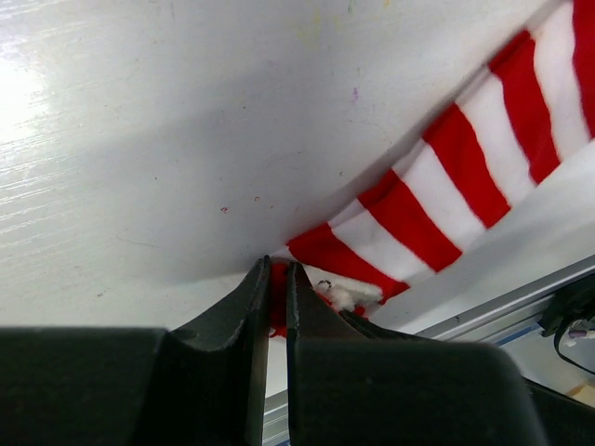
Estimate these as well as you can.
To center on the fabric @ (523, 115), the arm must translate right.
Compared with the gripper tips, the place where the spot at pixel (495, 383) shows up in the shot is lower.
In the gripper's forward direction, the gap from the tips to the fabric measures 2 inches.
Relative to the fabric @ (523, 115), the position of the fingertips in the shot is lower.
